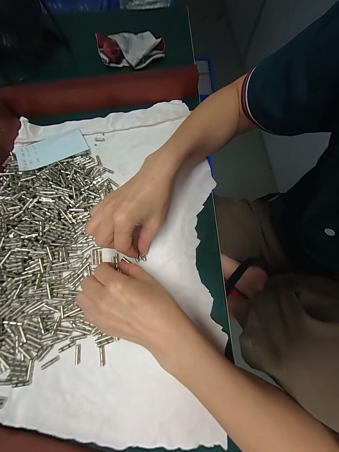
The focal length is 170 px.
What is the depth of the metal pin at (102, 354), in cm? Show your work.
Edges: (101, 345), (103, 366)
Real size ≈ 2.5 cm
Size in pixels = √((103 − 101)² + (366 − 345)²) = 21 px
Distance from the camera = focal length × real size ÷ size in pixels = 170 × 2.5 ÷ 21 = 20.2 cm
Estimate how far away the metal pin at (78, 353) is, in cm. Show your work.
Edges: (78, 344), (77, 364)
Real size ≈ 2.5 cm
Size in pixels = √((78 − 77)² + (364 − 344)²) = 20 px
Distance from the camera = focal length × real size ÷ size in pixels = 170 × 2.5 ÷ 20 = 21.2 cm
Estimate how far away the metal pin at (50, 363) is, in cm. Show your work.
Edges: (40, 368), (59, 356)
Real size ≈ 2.7 cm
Size in pixels = √((59 − 40)² + (368 − 356)²) = 22 px
Distance from the camera = focal length × real size ÷ size in pixels = 170 × 2.7 ÷ 22 = 20.9 cm
